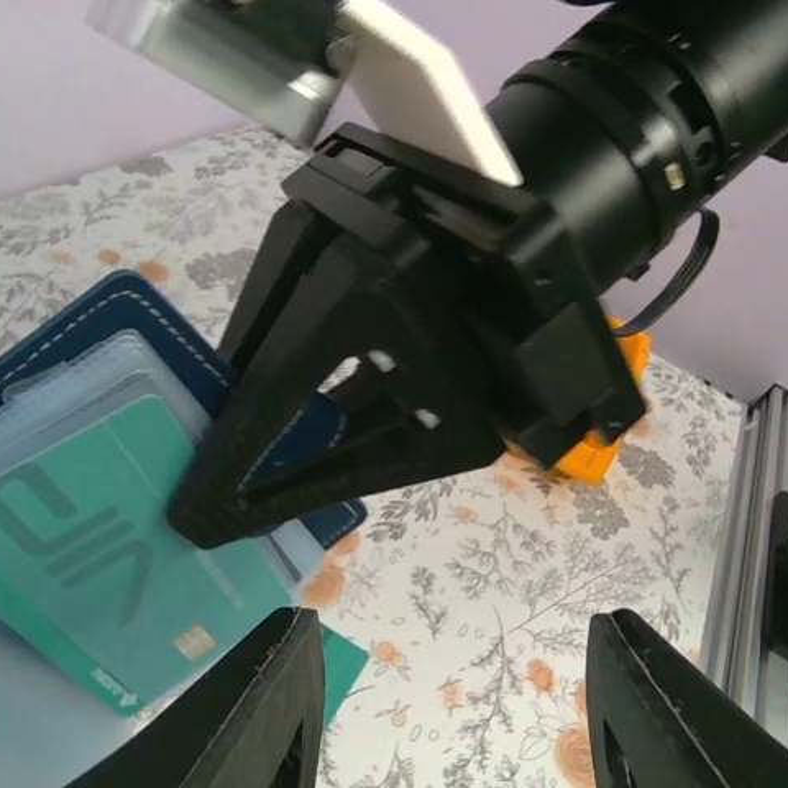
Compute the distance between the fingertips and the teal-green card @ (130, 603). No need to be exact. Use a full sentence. Distance from the claw tips to the teal-green card @ (130, 603) is estimated at 0.11 meters.
